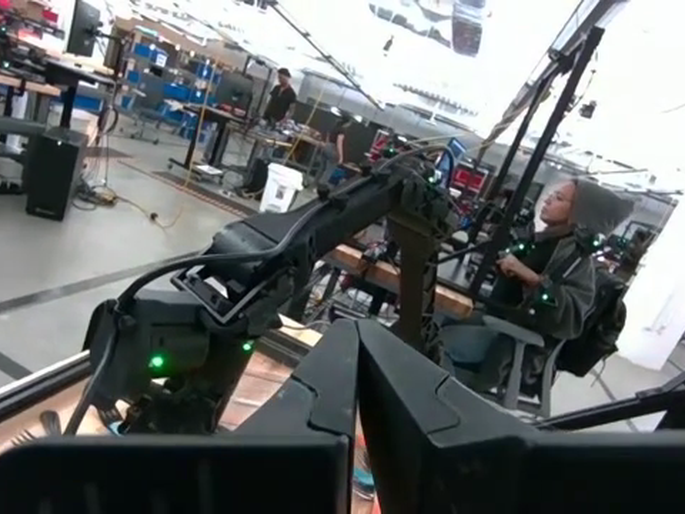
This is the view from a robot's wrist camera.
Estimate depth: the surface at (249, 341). 0.381 m
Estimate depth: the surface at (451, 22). 4.910 m
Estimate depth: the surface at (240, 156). 5.605 m
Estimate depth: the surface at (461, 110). 5.059 m
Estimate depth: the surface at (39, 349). 1.936 m
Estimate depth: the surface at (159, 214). 4.321 m
